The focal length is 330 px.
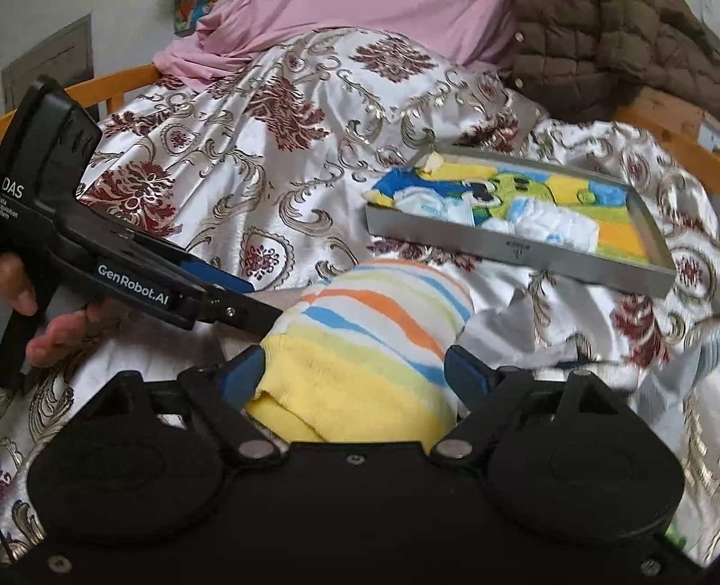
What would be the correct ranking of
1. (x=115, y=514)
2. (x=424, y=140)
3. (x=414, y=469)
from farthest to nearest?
(x=424, y=140) → (x=414, y=469) → (x=115, y=514)

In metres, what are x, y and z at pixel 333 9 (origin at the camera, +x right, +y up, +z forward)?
(-0.091, 0.832, 0.701)

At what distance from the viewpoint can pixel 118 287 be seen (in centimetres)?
15.9

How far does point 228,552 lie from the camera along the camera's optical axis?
0.034 meters

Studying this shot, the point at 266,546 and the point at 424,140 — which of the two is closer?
the point at 266,546

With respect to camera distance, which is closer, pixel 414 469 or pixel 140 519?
pixel 140 519

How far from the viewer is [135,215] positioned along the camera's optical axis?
1.156 feet

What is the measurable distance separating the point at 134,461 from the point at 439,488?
5.5cm

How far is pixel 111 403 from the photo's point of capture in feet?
0.230

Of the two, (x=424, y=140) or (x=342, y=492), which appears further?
(x=424, y=140)

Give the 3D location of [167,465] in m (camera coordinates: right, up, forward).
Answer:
(-0.035, -0.030, 0.047)

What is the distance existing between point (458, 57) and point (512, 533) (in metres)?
1.134

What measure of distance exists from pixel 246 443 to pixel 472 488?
4.3 cm

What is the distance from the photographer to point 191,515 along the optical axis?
0.038 m

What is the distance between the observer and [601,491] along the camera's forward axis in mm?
40

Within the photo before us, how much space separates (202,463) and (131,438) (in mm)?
18

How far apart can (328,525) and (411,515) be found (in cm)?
1.3

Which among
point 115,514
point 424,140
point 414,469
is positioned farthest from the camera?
point 424,140

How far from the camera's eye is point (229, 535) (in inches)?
1.48

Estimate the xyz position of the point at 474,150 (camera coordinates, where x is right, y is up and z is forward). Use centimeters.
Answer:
(19.7, 26.4, 54.1)

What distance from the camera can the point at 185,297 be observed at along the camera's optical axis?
0.604ft

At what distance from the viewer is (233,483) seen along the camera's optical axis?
1.89 inches
